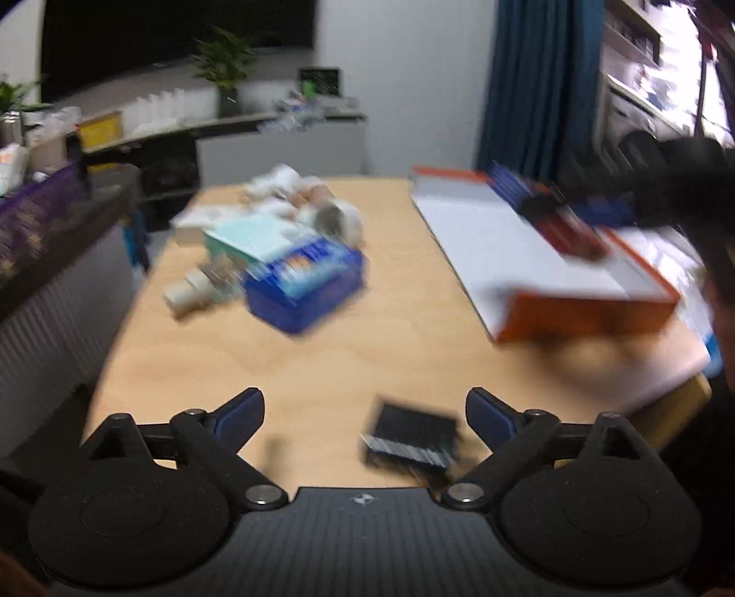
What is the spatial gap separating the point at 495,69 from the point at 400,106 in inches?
21.20

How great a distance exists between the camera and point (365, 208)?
0.45 meters

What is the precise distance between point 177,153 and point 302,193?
1047 mm

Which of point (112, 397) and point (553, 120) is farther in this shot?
point (553, 120)

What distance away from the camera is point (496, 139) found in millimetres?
1461

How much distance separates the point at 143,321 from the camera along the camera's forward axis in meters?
0.24

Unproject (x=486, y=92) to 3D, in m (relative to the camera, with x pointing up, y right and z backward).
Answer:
(1.204, 0.654, -1.495)

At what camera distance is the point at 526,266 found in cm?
34.4

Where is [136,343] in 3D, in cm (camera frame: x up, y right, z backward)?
(-2.3, -17.6, -21.9)

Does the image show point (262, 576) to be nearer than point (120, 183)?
Yes

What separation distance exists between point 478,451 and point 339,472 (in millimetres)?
74

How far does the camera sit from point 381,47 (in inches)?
50.03

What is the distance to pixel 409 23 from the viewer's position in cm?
119.8

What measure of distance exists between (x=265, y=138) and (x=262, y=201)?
811mm

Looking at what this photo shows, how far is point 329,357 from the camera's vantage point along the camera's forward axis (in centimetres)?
22.3

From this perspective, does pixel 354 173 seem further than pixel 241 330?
Yes

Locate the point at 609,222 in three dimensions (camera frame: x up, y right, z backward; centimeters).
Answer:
(6.4, 16.9, -18.9)

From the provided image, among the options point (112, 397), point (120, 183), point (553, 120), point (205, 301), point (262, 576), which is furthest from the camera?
point (553, 120)

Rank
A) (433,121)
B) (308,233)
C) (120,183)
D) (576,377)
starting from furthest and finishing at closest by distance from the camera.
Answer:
(433,121), (120,183), (308,233), (576,377)

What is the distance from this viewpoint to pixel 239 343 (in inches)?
9.00

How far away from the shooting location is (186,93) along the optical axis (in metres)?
1.15

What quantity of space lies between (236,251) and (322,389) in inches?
5.99

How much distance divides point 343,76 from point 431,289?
152.8 centimetres
